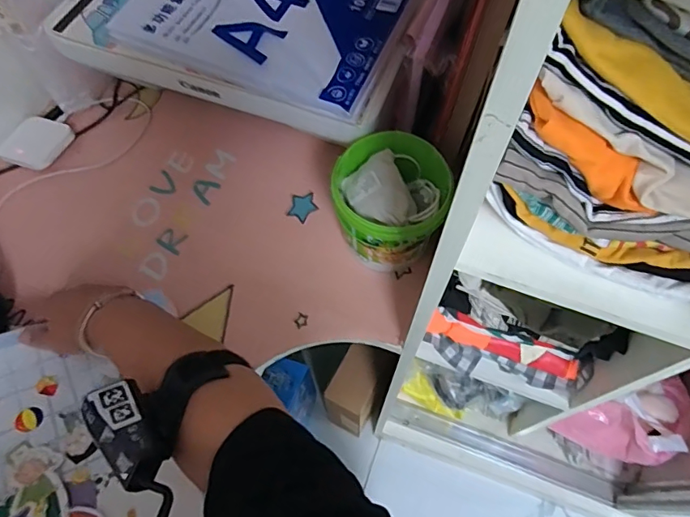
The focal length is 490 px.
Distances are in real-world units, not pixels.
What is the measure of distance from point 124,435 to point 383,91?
0.443 metres

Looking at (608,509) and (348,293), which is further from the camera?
(608,509)

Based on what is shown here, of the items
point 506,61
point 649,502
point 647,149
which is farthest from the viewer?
point 649,502

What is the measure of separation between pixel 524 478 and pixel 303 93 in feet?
3.677

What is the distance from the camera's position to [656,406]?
0.960m

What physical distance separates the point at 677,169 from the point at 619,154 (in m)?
0.061

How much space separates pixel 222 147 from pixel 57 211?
0.223 m

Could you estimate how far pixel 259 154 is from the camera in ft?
2.322

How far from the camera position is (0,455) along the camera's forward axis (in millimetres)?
460

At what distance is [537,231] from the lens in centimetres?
52.3

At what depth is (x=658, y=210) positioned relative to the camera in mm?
447

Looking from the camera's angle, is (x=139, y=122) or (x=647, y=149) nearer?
(x=647, y=149)

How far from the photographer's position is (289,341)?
0.578 meters

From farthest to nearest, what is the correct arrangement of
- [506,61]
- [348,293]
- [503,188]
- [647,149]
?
[348,293]
[503,188]
[647,149]
[506,61]

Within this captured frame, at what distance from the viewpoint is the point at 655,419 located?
95.6 cm

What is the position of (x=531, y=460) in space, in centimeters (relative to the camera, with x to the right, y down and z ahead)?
(47.0, 50.7, 119.2)

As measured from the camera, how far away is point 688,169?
0.430 m

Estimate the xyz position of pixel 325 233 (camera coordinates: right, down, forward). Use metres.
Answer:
(-0.024, -0.033, 0.636)

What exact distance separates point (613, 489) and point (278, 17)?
1256 mm

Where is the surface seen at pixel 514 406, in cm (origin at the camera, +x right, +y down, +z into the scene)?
(38.2, 33.2, 106.7)

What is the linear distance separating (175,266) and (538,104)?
458 millimetres

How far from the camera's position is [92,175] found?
0.682 metres

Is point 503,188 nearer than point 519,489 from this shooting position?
Yes
